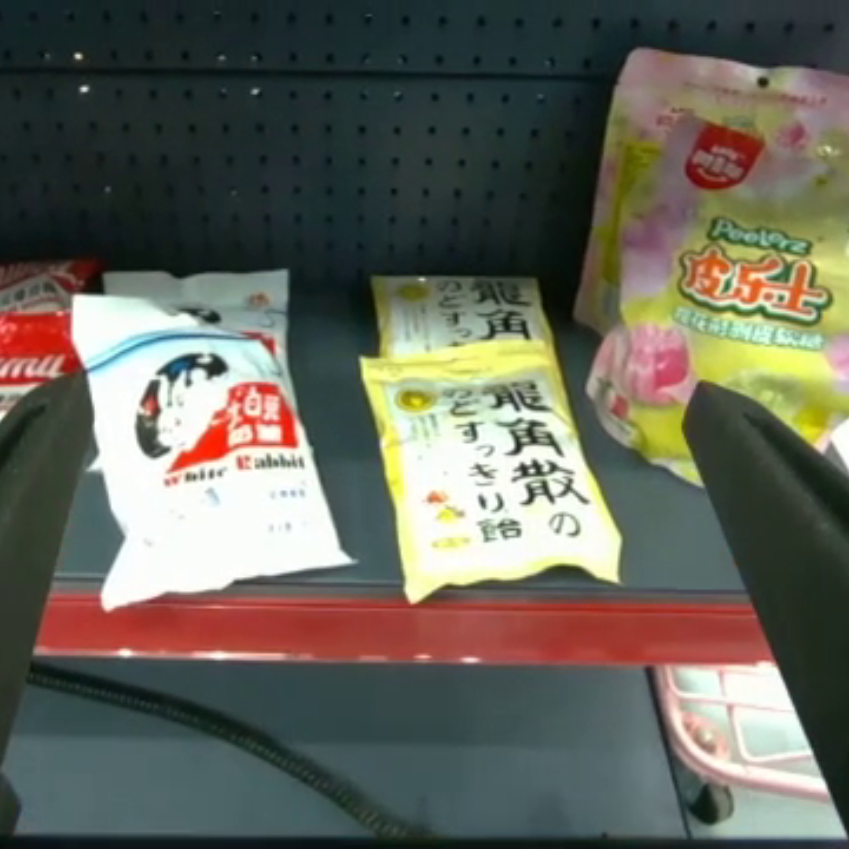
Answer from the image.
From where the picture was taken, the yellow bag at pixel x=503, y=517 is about 41.8 centimetres away.
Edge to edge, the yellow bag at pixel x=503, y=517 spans 11.3 centimetres.
